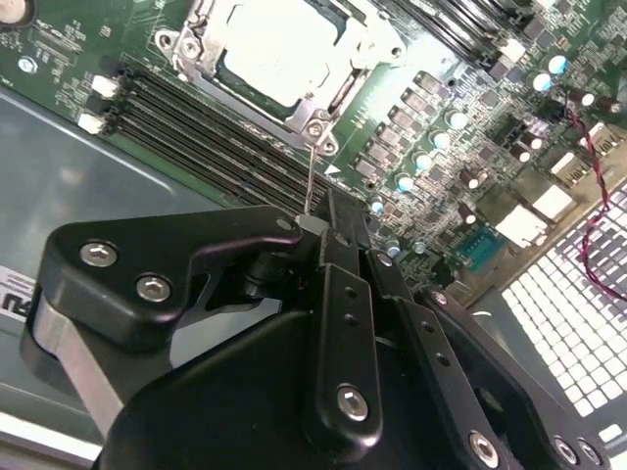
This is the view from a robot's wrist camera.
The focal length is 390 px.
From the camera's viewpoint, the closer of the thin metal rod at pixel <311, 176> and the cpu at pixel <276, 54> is the cpu.
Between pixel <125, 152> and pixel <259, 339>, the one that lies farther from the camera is pixel <125, 152>.
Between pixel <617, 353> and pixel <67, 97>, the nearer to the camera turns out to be pixel <617, 353>.
